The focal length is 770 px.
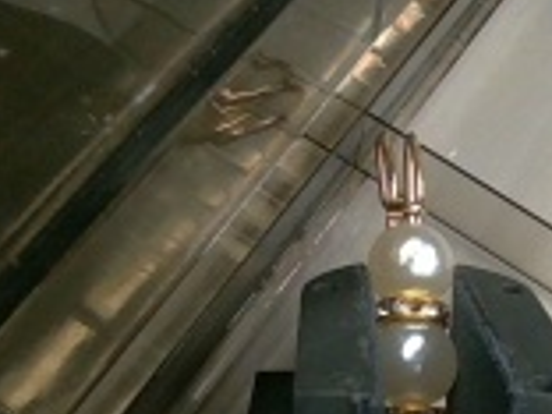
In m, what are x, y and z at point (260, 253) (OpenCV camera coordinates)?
(-0.003, 0.009, 0.142)

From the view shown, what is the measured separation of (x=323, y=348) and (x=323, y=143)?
7.3 centimetres

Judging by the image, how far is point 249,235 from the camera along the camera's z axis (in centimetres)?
14.3

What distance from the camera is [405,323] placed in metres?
0.093

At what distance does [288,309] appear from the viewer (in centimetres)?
13.8

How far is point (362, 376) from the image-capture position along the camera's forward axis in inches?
3.07

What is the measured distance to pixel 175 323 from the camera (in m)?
0.133

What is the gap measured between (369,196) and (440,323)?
57 millimetres

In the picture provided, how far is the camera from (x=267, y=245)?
143 mm

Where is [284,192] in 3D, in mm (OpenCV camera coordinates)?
(2, -2, 147)

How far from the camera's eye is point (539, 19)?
167 mm

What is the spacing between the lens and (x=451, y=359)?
92 mm

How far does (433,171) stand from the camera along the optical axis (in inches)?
5.92

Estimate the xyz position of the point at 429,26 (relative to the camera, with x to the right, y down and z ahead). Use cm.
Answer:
(3.3, -3.8, 16.4)

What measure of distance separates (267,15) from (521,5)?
10.8 cm
